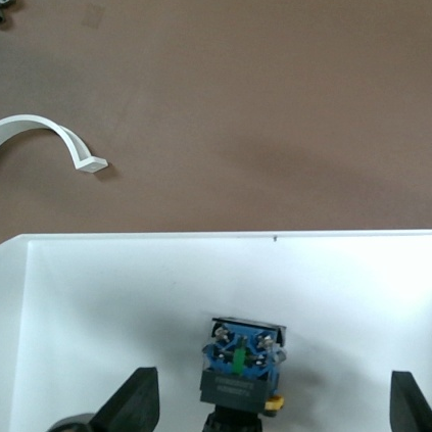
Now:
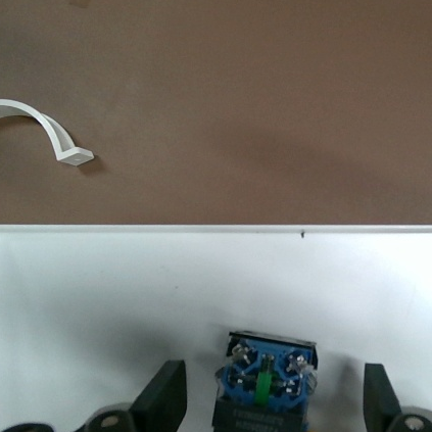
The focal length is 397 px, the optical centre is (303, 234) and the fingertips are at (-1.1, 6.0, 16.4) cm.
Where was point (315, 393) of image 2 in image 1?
[282, 366]
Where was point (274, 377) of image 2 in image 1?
[247, 353]
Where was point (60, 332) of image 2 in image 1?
[84, 317]
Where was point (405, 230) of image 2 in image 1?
[360, 234]
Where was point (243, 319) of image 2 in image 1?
[228, 307]
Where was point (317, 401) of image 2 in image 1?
[285, 372]
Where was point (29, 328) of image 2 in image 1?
[58, 317]
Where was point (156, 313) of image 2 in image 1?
[159, 303]
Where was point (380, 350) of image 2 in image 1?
[338, 332]
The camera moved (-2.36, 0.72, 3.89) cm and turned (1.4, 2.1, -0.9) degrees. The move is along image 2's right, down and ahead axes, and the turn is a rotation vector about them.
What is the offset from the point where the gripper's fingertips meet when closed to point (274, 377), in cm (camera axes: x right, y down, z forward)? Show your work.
Match in image 1: (247, 353)
Lens distortion: small
Without the rotation = (247, 353) rotated by (-1.4, -2.1, 0.9) degrees = (230, 363)
Parallax in x = 230 − 274 = -44 px
Pixels from centre = 230 − 303 = -73 px
Depth = (focal length × move right − pixels from centre × move ahead) / parallax = (397 × (-2.36) − (-73) × 3.89) / (-44) = (-936.92 − (-283.97)) / (-44) = -652.95 / (-44) = 14.8 cm
Right of the camera = (x − centre x) × depth / focal length = (274 − 303) × 14.8 / 397 = -1.1 cm
Down from the camera = (y − centre y) × depth / focal length = (377 − 234) × 14.8 / 397 = 5.3 cm
Offset = (right, down, depth) − fingertips = (-1.1, 5.3, 14.8) − (-1.1, 6.0, 16.4) = (0.0, -0.7, -1.6) cm
Between the fingers? yes
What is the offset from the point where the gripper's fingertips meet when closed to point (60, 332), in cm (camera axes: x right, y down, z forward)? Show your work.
Match in image 1: (84, 317)
Lens distortion: small
Without the rotation = (84, 317) rotated by (-1.4, -2.1, 0.9) degrees = (62, 325)
Parallax in y = 325 − 332 = -7 px, too small to triangulate
Depth ≈ 18.9 cm
Right of the camera = (x − centre x) × depth / focal length = (60 − 303) × 18.9 / 397 = -11.6 cm
Down from the camera = (y − centre y) × depth / focal length = (332 − 234) × 18.9 / 397 = 4.7 cm
Offset = (right, down, depth) − fingertips = (-11.6, 4.7, 18.9) − (-1.1, 6.0, 16.4) = (-10.5, -1.3, 2.5) cm
Between the fingers? no
